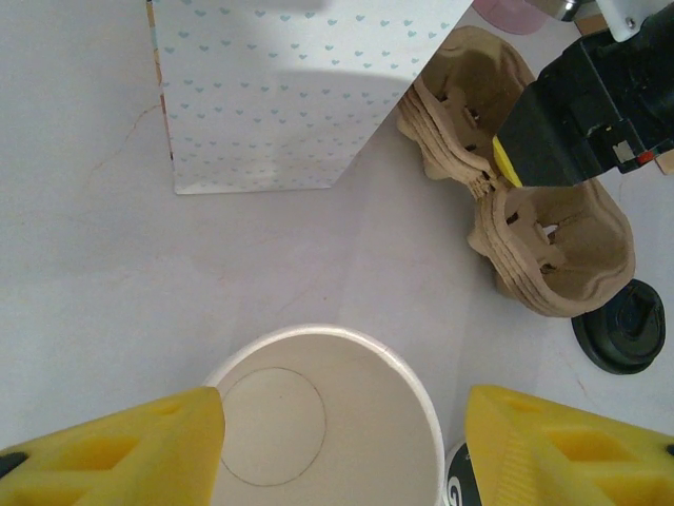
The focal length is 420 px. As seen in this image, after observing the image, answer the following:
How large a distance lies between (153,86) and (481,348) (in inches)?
12.16

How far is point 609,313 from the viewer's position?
33.6cm

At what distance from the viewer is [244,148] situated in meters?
0.225

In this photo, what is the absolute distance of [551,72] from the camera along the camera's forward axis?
208mm

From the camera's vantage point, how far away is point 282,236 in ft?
0.961

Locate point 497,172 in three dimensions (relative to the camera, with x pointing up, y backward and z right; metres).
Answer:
(0.054, -0.278, 0.108)

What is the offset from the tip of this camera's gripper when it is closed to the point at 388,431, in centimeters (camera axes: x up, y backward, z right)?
(-3.9, -7.6, 1.9)

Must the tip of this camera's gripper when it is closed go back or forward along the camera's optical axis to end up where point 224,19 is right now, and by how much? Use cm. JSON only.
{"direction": "forward", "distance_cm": 4.6}

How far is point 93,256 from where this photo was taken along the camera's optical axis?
25.4cm

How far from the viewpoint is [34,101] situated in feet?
0.877

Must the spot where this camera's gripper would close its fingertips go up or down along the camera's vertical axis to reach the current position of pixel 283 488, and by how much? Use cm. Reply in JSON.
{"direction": "down", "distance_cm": 9.5}

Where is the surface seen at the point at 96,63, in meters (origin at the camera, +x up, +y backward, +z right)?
(0.131, -0.285, -0.168)

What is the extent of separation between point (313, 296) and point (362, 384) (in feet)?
0.380

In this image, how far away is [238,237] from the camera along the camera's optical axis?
0.931 feet

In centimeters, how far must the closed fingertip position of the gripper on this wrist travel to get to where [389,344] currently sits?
20.7

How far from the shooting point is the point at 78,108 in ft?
0.900

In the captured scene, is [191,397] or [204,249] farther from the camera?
[204,249]

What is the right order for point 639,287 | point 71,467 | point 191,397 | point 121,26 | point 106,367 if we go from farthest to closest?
point 639,287, point 121,26, point 106,367, point 191,397, point 71,467

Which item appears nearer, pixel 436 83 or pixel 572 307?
pixel 572 307

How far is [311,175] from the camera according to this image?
28.0cm

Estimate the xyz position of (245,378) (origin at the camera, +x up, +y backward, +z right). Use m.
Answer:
(-0.069, -0.226, -0.050)

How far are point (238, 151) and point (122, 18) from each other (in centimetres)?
17.2

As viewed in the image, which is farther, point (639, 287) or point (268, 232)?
point (639, 287)

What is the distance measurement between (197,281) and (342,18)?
0.603ft

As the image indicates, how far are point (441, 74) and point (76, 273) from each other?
29.0cm

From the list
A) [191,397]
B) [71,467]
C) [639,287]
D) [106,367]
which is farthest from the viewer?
[639,287]

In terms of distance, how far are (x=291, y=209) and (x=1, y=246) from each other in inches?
6.96
